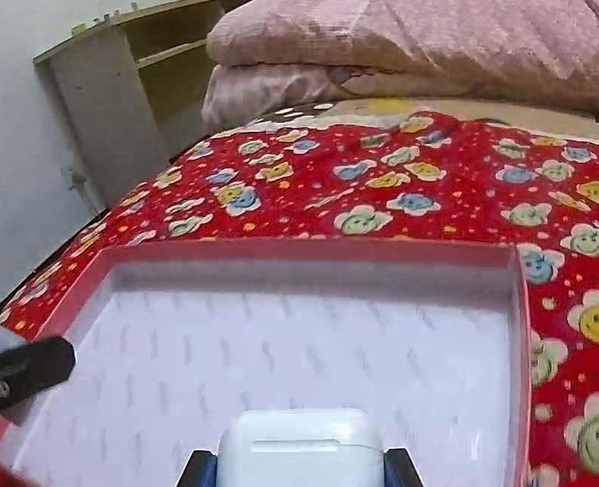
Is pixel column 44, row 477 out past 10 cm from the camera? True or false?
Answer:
true
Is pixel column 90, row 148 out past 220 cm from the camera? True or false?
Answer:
false
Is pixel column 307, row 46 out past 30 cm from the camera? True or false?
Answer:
true
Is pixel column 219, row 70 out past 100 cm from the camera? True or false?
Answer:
false
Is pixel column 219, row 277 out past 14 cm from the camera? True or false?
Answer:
true
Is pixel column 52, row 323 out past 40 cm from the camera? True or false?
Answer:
false
